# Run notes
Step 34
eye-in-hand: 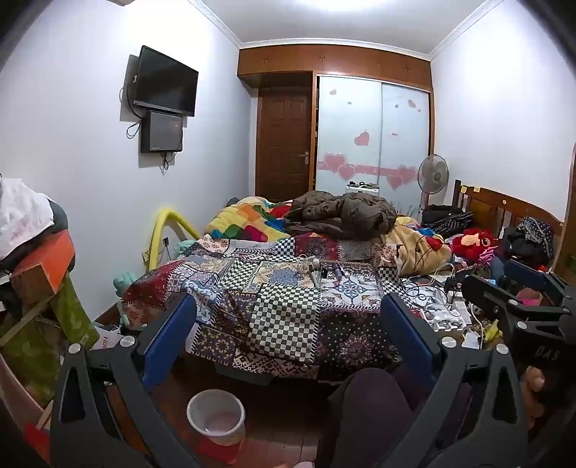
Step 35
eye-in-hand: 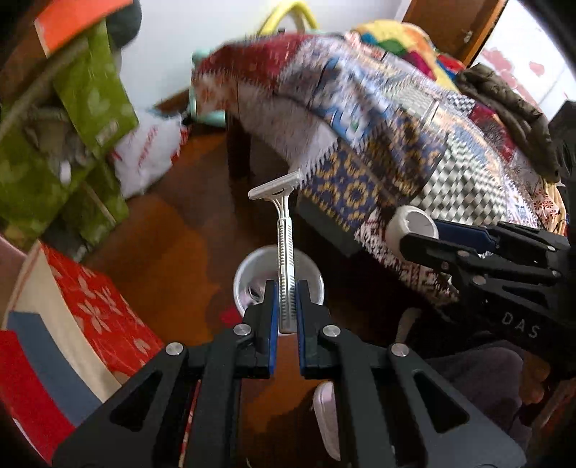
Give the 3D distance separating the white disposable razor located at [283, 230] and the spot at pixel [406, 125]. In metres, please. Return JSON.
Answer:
{"estimate_m": 0.310}
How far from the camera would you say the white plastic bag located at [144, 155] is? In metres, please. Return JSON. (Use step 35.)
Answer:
{"estimate_m": 0.593}
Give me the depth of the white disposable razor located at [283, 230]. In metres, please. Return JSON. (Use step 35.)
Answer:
{"estimate_m": 0.142}
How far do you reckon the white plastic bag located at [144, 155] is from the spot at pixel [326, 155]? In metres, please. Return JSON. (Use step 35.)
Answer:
{"estimate_m": 0.623}
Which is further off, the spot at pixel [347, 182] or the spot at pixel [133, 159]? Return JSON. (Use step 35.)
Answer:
{"estimate": "spot at pixel [133, 159]"}
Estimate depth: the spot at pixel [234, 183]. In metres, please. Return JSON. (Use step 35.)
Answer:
{"estimate_m": 0.744}
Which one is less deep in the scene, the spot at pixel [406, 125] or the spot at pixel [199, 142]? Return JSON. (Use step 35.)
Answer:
{"estimate": "spot at pixel [406, 125]"}
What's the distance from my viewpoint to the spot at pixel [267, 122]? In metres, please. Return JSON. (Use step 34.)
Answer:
{"estimate_m": 3.101}
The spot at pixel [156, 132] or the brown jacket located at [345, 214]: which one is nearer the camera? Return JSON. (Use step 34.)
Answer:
{"estimate": "brown jacket located at [345, 214]"}
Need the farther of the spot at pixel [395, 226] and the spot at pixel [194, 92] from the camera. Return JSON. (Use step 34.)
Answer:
{"estimate": "spot at pixel [194, 92]"}
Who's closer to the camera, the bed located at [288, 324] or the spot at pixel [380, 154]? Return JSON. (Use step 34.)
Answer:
{"estimate": "bed located at [288, 324]"}
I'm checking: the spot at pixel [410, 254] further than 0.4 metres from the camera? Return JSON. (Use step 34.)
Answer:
{"estimate": true}
